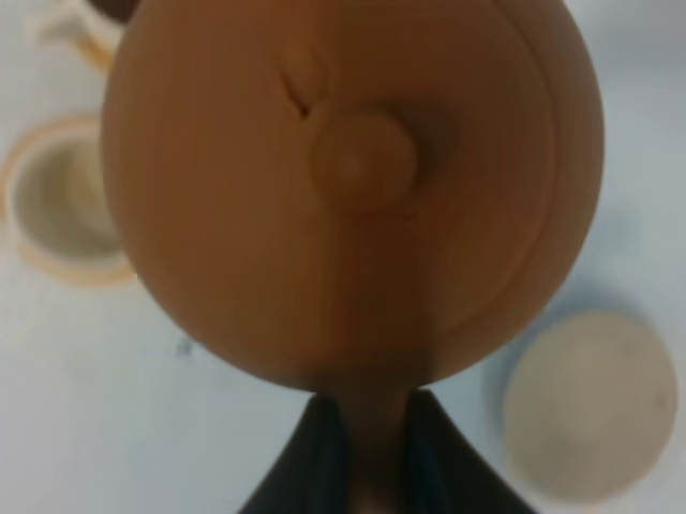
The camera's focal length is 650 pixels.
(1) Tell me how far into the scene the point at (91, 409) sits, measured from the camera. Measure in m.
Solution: About 0.295m
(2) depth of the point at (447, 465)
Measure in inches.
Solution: About 3.5in
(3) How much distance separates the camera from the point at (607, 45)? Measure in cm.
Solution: About 34.8cm
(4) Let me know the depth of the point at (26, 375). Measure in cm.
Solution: About 28.7cm
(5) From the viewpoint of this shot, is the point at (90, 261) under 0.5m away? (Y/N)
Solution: Y
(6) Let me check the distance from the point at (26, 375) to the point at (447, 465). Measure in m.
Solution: About 0.251m
